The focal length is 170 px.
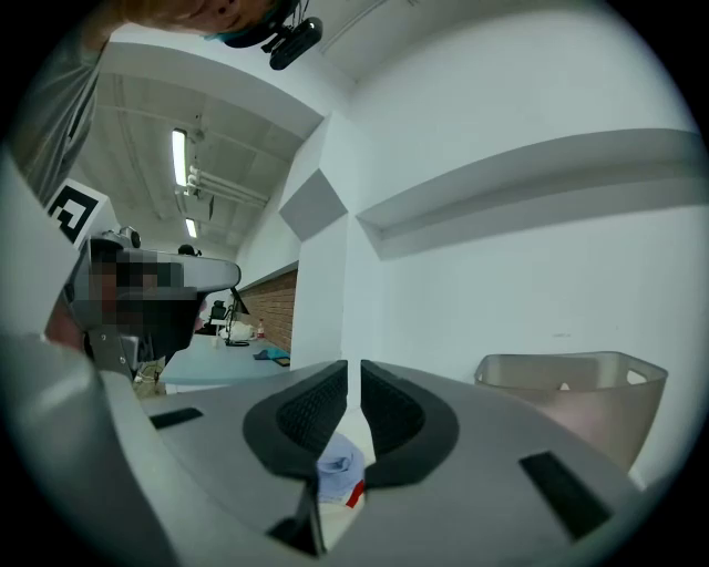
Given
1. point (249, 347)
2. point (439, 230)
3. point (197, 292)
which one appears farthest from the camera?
point (249, 347)

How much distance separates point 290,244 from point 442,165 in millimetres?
1062

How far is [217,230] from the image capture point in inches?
124.30

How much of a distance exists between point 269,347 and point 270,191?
7.967 feet

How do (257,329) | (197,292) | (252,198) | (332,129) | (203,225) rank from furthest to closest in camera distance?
(203,225)
(252,198)
(257,329)
(332,129)
(197,292)

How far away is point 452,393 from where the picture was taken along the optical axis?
0.063 meters

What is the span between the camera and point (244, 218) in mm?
2932

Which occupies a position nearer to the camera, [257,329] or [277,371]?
[277,371]

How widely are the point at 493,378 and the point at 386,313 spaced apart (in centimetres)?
41.1

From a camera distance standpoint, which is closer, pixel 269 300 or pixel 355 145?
pixel 355 145

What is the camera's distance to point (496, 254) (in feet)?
1.268

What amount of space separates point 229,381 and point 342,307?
0.608m

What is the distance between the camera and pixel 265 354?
3.240ft

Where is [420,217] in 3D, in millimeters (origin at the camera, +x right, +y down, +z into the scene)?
(251, -245, 585)

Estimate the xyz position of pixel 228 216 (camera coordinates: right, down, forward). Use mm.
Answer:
(-2511, -1324, 2777)

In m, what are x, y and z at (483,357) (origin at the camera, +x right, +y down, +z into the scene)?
(0.355, 0.205, 0.369)

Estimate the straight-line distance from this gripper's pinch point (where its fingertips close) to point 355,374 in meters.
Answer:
0.498

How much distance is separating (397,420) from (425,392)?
2.3 centimetres

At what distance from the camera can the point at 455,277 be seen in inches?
18.44

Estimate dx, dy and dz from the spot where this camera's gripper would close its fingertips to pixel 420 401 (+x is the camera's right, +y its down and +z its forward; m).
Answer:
(0.036, -0.002, -0.046)

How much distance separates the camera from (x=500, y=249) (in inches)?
14.99

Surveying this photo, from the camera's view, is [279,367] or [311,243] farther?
[279,367]

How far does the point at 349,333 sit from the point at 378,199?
0.464 metres

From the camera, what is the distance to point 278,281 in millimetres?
1636

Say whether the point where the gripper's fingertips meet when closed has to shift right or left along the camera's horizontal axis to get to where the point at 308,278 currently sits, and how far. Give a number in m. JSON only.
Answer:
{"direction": "left", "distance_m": 0.201}

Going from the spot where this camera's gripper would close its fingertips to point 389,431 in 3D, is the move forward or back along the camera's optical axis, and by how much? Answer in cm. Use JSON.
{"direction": "back", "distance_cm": 3.1}

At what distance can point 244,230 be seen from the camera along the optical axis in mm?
3343
